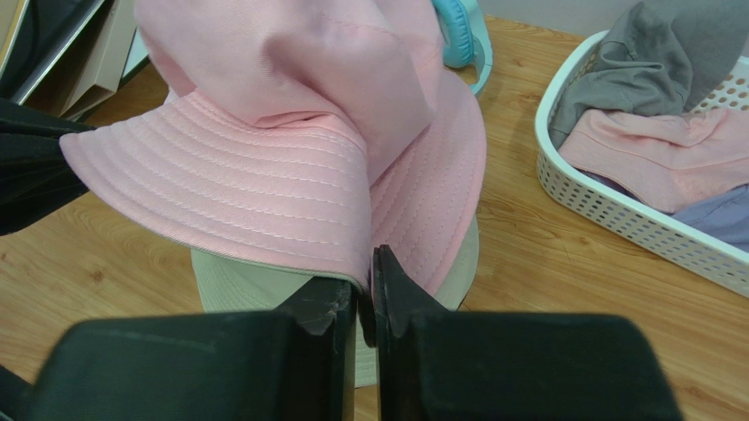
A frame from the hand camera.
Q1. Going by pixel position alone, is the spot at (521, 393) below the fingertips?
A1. Yes.

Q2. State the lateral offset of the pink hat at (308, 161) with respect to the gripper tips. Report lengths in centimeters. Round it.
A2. 2 cm to the left or so.

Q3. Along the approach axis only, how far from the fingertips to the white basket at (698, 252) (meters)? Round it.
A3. 0.11 m forward.

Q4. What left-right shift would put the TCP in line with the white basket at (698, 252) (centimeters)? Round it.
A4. Something like 30 cm to the right.

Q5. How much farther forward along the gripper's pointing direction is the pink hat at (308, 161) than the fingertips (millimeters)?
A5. The pink hat at (308, 161) is 17 mm ahead.

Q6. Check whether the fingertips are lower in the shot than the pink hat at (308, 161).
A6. Yes.

